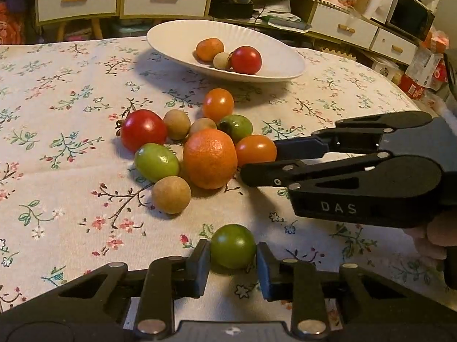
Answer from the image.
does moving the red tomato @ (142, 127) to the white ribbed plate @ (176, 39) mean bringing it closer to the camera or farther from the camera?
farther
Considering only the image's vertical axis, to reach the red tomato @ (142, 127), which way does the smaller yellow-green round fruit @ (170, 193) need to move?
up
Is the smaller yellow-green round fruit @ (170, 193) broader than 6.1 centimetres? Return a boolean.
False
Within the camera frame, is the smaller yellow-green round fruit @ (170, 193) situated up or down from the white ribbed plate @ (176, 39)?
down
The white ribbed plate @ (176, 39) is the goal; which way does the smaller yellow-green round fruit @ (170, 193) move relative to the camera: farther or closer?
farther
